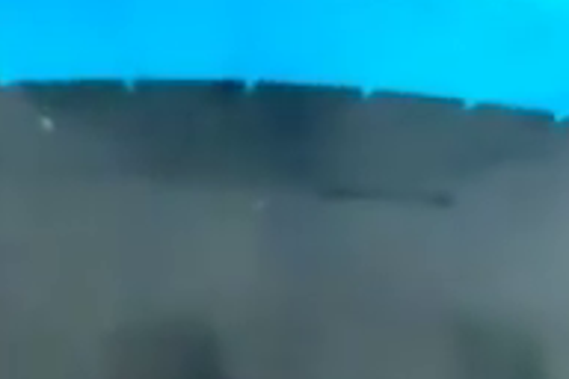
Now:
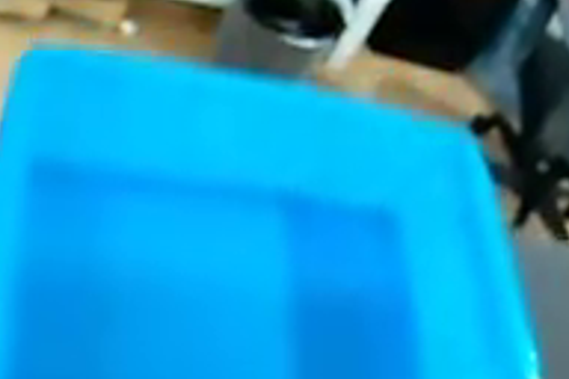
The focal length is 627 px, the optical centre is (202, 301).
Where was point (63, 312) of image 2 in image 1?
out of view
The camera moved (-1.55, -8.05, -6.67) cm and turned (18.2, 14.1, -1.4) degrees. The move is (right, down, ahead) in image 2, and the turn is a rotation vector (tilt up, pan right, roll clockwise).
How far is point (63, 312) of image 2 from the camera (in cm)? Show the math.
Same point in image 1: out of view, so can't triangulate
Depth ≈ 26.9 cm
